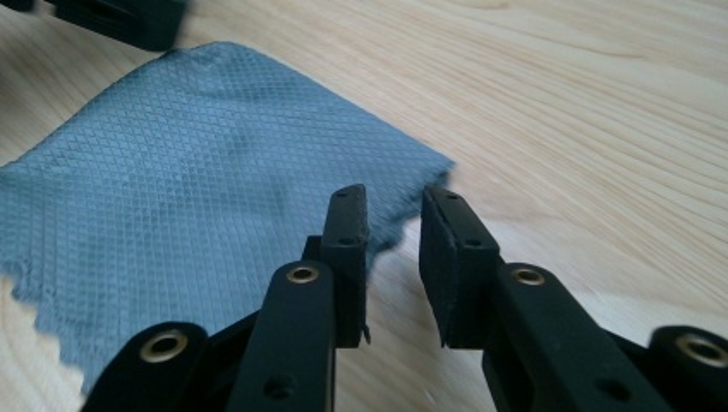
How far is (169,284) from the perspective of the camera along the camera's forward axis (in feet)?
0.336

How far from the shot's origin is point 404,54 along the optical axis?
0.170m

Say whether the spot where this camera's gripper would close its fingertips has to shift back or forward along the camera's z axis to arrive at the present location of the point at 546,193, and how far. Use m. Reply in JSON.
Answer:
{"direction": "forward", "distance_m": 0.018}

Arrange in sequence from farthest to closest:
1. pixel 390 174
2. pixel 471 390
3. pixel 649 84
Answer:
1. pixel 649 84
2. pixel 390 174
3. pixel 471 390

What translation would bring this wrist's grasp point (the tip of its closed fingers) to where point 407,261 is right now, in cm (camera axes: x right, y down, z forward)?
(0.5, 1.2, 0.8)

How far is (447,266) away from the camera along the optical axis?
0.076 metres

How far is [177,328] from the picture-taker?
6.1cm

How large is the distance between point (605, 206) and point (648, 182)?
0.066ft

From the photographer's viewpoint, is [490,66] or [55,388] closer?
[55,388]

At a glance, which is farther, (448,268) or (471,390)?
(471,390)

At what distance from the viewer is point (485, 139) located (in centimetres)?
14.4

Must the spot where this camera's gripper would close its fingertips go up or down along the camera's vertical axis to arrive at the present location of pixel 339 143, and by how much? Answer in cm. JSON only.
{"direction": "up", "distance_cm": 2.9}

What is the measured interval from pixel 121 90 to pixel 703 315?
220mm

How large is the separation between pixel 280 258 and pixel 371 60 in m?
0.106

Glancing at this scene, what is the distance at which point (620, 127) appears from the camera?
0.471ft

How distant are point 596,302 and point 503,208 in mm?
39

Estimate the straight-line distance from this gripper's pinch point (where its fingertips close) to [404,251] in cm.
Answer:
1.4

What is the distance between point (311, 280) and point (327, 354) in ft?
0.057

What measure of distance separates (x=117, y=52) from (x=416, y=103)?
0.149m

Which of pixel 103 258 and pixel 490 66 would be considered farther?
pixel 490 66

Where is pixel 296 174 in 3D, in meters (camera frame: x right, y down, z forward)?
(-0.023, -0.011, 0.128)

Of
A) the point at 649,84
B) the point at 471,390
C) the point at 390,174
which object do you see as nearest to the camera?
the point at 471,390

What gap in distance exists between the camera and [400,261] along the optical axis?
12.1cm

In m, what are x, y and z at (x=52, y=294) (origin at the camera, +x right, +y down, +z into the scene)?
(-0.098, 0.028, 0.116)

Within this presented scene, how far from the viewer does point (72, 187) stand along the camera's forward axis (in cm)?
12.5

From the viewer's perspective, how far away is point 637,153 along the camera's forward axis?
0.137 m

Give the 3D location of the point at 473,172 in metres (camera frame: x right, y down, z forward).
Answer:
(0.040, -0.012, 0.136)
